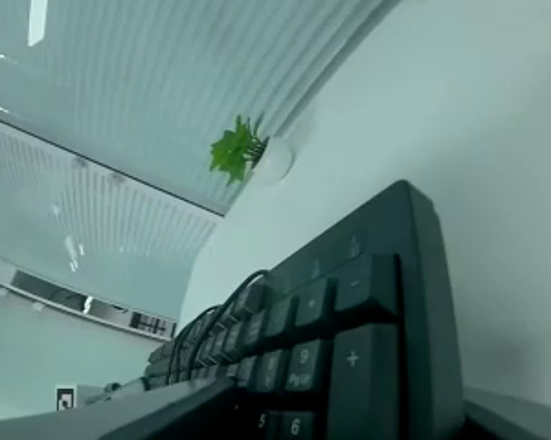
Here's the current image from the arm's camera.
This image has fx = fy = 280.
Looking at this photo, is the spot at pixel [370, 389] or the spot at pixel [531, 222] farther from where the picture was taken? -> the spot at pixel [531, 222]
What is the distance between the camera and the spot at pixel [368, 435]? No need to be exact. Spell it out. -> six centimetres
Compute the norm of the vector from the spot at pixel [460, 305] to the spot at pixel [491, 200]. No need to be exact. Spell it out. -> six centimetres
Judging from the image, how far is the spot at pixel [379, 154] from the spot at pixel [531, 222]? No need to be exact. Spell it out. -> fifteen centimetres
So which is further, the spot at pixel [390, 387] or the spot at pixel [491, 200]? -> the spot at pixel [491, 200]
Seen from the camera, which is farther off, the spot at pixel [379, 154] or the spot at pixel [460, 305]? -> the spot at pixel [379, 154]
